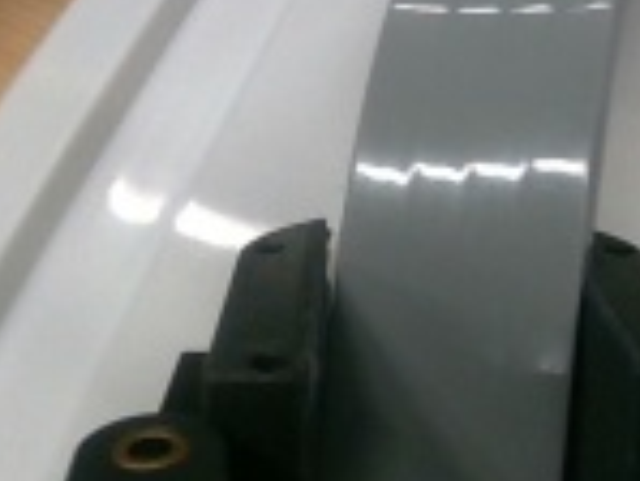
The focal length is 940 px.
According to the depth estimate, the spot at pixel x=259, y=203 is 0.163 m from the camera.
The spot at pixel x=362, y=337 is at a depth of 0.094 m.
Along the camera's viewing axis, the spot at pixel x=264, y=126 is 0.172 m out.
